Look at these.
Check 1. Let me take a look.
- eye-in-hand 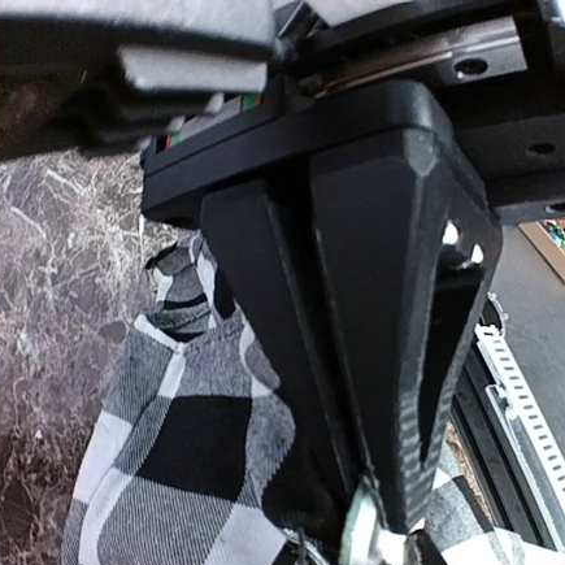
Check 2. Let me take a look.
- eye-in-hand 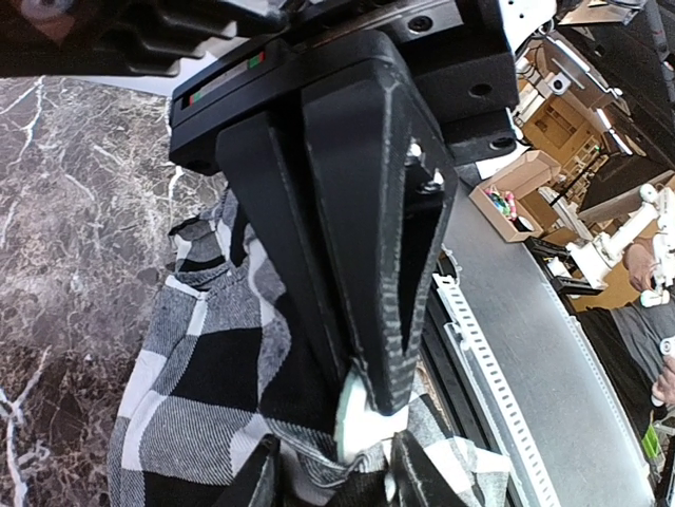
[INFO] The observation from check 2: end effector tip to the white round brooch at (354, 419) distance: 0.9 in
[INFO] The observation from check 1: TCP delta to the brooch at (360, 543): Right by 0.0 in; up by 0.4 in; back by 0.3 in
